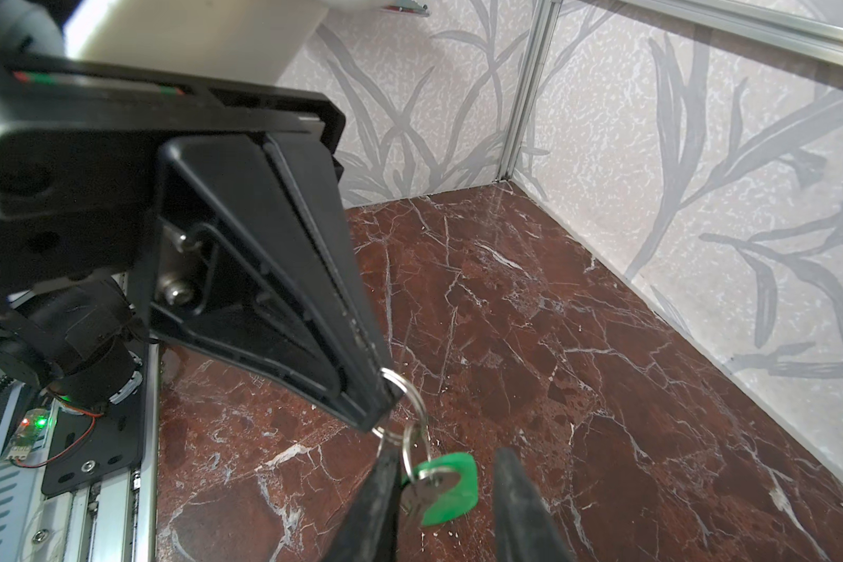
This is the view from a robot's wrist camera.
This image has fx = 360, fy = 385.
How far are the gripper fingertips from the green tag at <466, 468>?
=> 9 millimeters
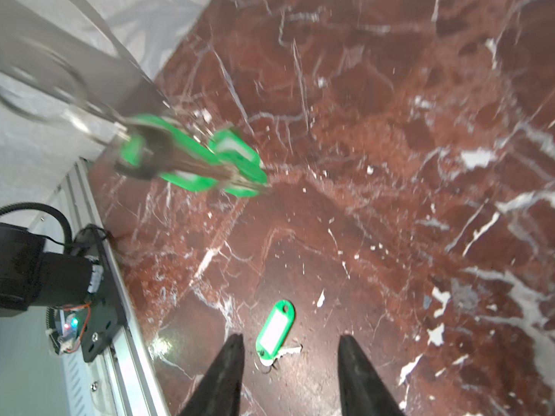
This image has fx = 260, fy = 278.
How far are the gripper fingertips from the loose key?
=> 140 millimeters
